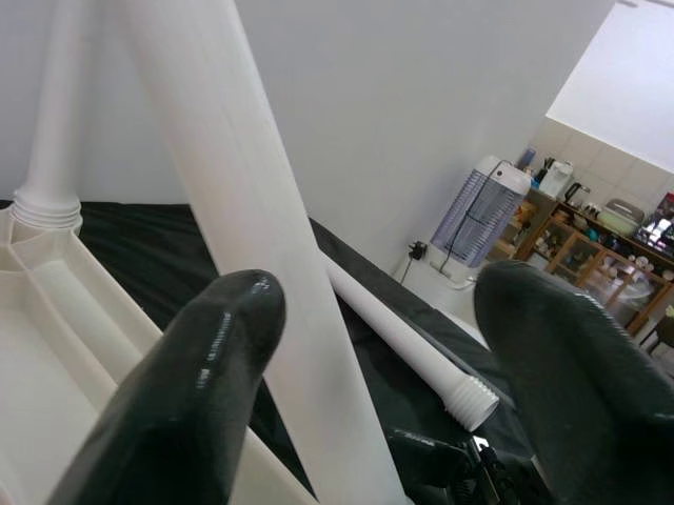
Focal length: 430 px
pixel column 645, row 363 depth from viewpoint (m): 0.060
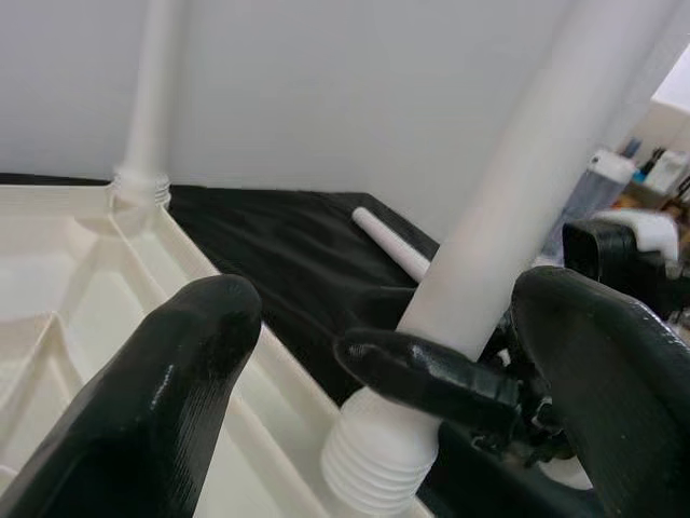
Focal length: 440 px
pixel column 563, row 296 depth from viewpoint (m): 0.085
